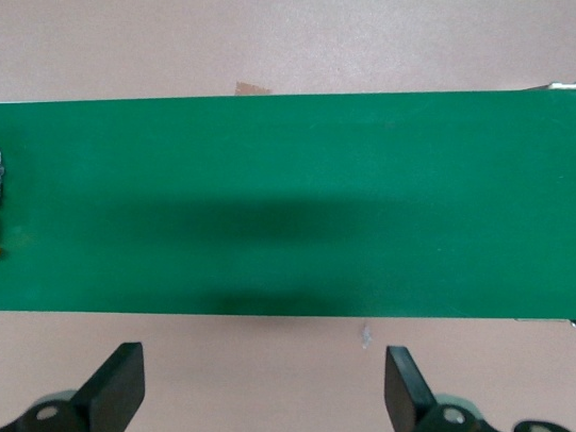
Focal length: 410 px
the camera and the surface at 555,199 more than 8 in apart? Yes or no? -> yes
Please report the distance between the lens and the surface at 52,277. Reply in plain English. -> The surface at 52,277 lies at roughly 11.5 in from the camera.
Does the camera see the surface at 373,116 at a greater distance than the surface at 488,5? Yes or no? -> no
